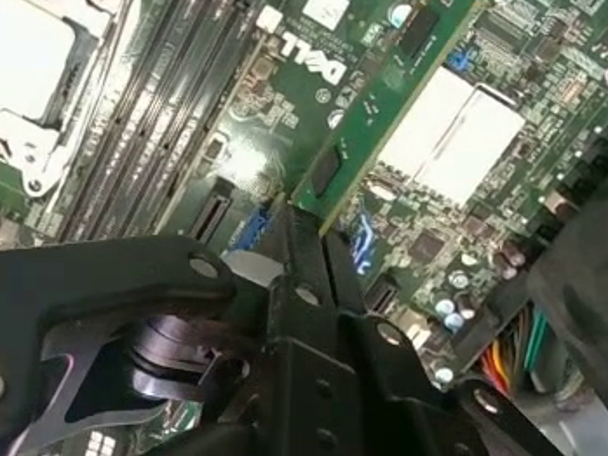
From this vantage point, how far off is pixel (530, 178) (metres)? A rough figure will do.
About 0.29 m

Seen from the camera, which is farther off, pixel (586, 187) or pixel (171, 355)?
Pixel (586, 187)

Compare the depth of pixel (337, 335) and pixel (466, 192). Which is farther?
Pixel (466, 192)

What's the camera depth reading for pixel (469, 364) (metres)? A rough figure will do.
About 0.30 m

